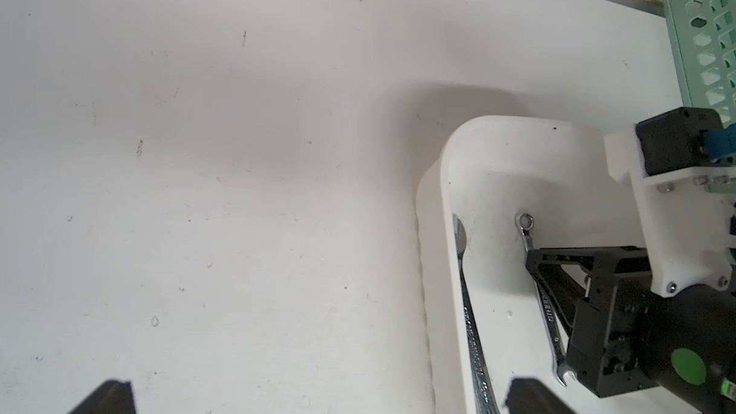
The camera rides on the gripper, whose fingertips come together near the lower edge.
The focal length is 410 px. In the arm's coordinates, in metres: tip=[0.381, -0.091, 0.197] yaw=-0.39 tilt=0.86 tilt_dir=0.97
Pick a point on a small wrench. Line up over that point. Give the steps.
Small wrench: pixel (526, 220)
Going straight down, the gripper lands at: (255, 354)
Offset right in the image ≈ 0.218 m
Offset up in the image ≈ 0.092 m
Image right, in the arm's axes = (cos(yaw), sin(yaw)) = (cos(-0.39), sin(-0.39)) = (0.925, -0.380)
Image up, in the arm's axes = (-sin(yaw), cos(yaw)) = (0.380, 0.925)
Move = offset right × image right + offset up × image up = 0.218 × (0.925, -0.380) + 0.092 × (0.380, 0.925) = (0.237, 0.002) m
Target = tip + move = (0.381, -0.091) + (0.237, 0.002) = (0.618, -0.089) m
Distance to move = √(0.237² + 0.002²) = 0.237 m
Already lined up (within 0.02 m)? 0.237 ≥ 0.02, so no
